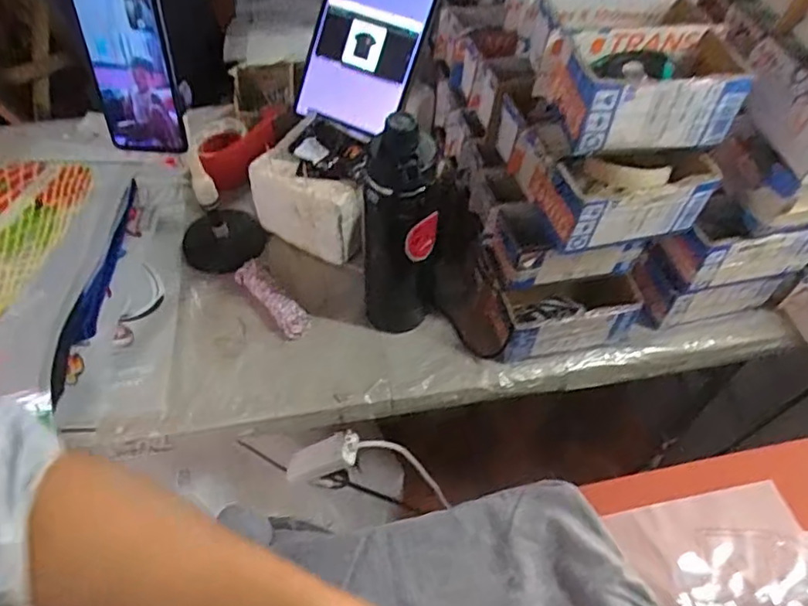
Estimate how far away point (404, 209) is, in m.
0.61
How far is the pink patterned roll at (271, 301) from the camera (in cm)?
74.4
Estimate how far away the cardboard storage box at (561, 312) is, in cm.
70.6
